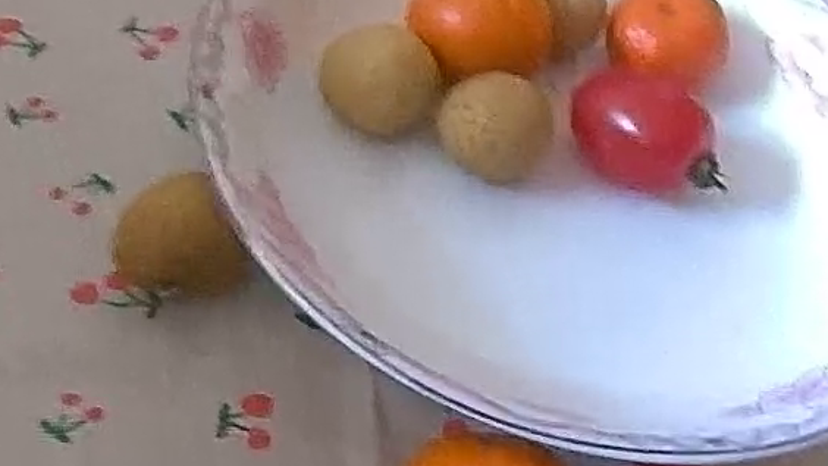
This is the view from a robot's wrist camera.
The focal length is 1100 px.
Since the longan won't move, the white flowered plate at 674,356 must go to the left in the image to meet it.
Sliding the red tomato at 639,131 over to the white flowered plate at 674,356 would move it in the image in this vertical direction: down.
In this photo, the way the red tomato at 639,131 must go, left or right, to reach the longan is left.
Looking at the image, the white flowered plate at 674,356 is positioned relative to the longan in this vertical direction: down.
